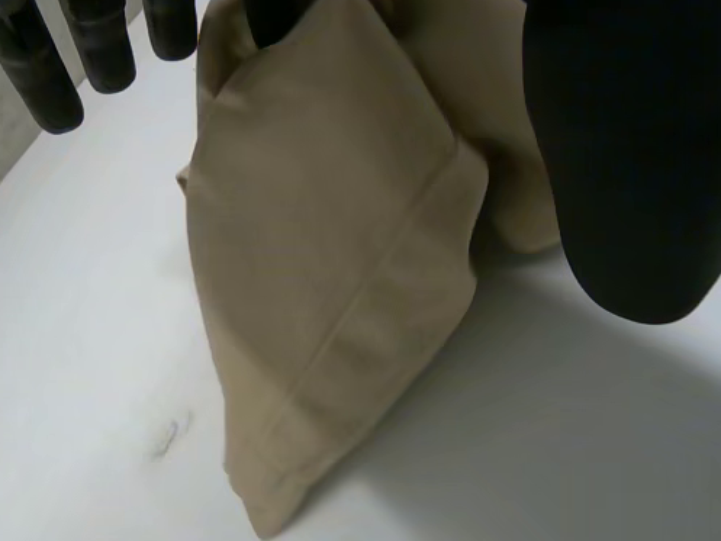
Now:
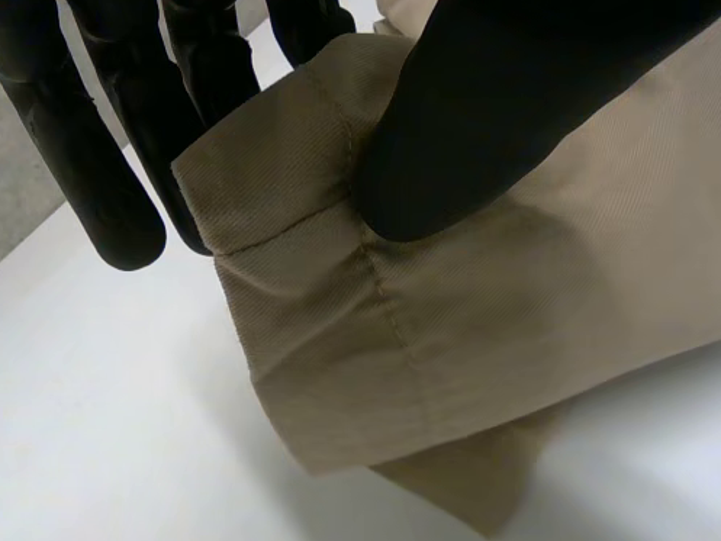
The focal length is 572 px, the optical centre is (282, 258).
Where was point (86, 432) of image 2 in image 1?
[144, 221]
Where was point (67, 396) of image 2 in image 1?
[123, 204]
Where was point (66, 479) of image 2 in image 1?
[133, 255]
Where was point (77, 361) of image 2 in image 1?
[127, 179]
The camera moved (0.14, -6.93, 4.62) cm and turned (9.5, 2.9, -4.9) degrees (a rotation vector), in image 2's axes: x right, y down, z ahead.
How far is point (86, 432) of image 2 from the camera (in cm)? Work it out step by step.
In image 1: (144, 221)
Lens distortion: small
With the camera's turn undone = (144, 221) rotated by (-9.5, -2.9, 4.9) degrees = (112, 303)
Disparity in y = 303 − 432 = -129 px
Pixels from centre = 303 − 258 = 45 px
Depth = (focal length × move down − pixels from centre × move ahead) / disparity = (572 × (-6.93) − 45 × 4.62) / (-129) = (-3963.96 − 207.9) / (-129) = -4171.86 / (-129) = 32.3 cm
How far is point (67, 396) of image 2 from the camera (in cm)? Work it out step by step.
In image 1: (123, 204)
Lens distortion: small
With the camera's turn undone = (123, 204) rotated by (-9.5, -2.9, 4.9) degrees = (93, 284)
Disparity in y = 284 − 396 = -112 px
Pixels from centre = 284 − 258 = 26 px
Depth = (focal length × move down − pixels from centre × move ahead) / disparity = (572 × (-6.93) − 26 × 4.62) / (-112) = (-3963.96 − 120.12) / (-112) = -4084.08 / (-112) = 36.5 cm
